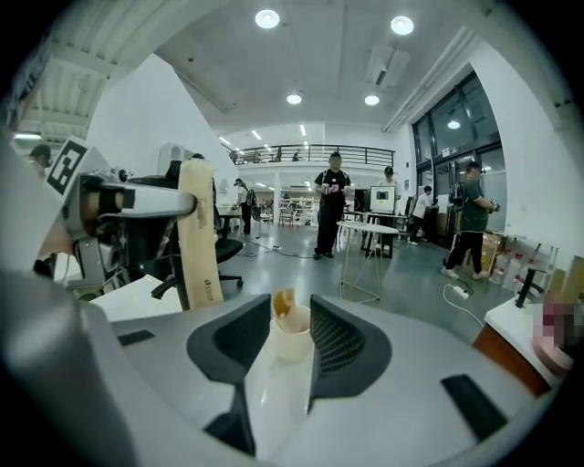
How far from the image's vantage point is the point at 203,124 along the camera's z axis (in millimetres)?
2624

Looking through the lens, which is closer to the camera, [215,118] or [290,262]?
[290,262]

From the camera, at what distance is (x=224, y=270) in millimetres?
1555

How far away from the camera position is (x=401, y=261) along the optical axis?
198.9 cm

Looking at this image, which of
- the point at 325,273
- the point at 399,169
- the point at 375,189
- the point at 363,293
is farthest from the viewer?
the point at 399,169

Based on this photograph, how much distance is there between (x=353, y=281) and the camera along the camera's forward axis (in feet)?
4.747

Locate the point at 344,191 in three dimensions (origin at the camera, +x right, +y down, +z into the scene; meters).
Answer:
(0.783, -0.567, 1.938)

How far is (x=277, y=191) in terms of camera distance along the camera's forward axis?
222.40 inches

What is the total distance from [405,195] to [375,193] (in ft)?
11.645

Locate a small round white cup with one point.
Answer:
(295, 343)

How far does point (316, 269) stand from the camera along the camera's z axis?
5.719 ft

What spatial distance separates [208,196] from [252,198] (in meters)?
3.381

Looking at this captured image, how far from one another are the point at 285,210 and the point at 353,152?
3.952m

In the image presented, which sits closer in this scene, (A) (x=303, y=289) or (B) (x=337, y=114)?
(A) (x=303, y=289)

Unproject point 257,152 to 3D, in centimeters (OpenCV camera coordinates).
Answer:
(-167.8, -378.0, 610.2)

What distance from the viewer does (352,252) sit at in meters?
2.481

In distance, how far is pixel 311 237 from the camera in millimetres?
3621

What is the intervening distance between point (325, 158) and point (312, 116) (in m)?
2.044
